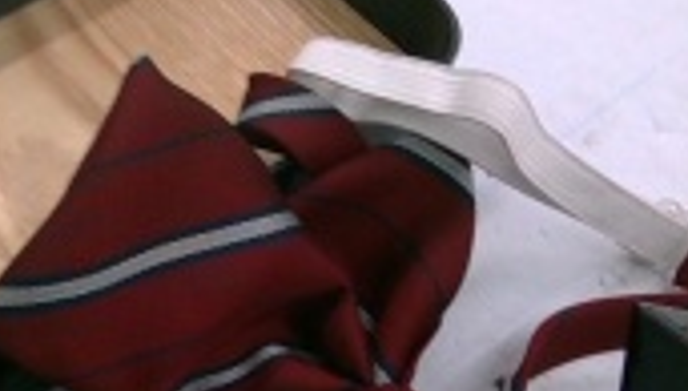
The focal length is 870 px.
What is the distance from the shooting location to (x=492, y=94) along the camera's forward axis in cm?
17.6

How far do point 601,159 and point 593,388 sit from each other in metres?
0.064

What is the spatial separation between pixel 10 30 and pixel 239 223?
10.0cm

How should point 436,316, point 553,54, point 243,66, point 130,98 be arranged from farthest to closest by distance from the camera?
point 553,54 > point 243,66 > point 436,316 > point 130,98

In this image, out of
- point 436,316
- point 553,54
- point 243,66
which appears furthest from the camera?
point 553,54

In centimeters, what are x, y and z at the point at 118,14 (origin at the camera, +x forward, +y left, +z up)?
(23.2, 6.0, 4.8)

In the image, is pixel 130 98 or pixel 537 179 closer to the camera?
pixel 130 98

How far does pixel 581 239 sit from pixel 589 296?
0.60 inches

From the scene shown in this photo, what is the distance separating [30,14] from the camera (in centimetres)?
22.8

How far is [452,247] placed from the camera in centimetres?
18.5

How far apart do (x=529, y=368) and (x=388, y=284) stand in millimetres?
33

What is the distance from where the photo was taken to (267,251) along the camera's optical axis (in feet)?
0.561

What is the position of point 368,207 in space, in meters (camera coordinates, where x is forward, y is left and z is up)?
(0.189, -0.005, -0.003)

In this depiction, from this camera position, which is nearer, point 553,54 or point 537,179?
point 537,179

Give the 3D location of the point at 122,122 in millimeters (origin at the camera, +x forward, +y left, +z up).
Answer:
(153, 39, 13)

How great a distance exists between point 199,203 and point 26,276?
0.035 metres

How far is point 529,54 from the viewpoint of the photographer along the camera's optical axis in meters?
0.251

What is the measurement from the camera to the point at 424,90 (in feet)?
0.589

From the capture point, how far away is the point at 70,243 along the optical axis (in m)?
0.149

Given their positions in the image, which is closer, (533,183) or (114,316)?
(114,316)

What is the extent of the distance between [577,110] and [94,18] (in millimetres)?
128

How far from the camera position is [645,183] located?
0.753ft

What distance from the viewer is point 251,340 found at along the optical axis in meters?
0.181
